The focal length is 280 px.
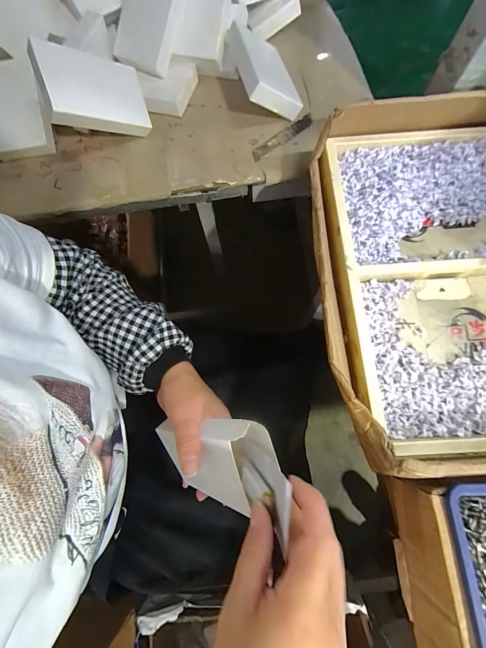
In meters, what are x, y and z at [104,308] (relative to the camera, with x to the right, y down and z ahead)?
(-0.152, -0.017, 0.308)

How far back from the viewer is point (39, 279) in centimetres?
26.2

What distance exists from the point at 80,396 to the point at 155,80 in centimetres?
40.9

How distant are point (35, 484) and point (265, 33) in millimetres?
577

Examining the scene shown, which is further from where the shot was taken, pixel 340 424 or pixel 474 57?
pixel 340 424

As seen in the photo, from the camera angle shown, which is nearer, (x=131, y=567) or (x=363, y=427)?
(x=363, y=427)

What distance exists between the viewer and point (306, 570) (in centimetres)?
14.7

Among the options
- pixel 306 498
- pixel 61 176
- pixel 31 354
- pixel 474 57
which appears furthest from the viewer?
pixel 61 176

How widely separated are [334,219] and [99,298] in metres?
0.27

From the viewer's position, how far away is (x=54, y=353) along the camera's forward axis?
0.745ft

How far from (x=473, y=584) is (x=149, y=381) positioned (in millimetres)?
321

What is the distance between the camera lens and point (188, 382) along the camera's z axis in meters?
0.28

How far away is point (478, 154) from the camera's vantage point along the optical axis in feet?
1.00

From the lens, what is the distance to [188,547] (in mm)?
367

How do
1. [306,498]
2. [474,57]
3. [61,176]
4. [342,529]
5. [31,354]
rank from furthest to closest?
[342,529], [61,176], [474,57], [31,354], [306,498]

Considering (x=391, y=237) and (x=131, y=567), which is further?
(x=131, y=567)

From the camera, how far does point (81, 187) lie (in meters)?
0.35

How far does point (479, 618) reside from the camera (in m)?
0.18

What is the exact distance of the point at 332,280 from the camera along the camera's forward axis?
11.10 inches

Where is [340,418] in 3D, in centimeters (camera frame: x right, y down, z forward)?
(33.2, 32.2, 95.5)

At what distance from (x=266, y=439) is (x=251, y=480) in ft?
0.11

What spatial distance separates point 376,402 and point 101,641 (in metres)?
0.61

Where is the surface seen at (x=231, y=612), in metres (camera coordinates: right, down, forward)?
(-0.006, 0.159, 0.154)
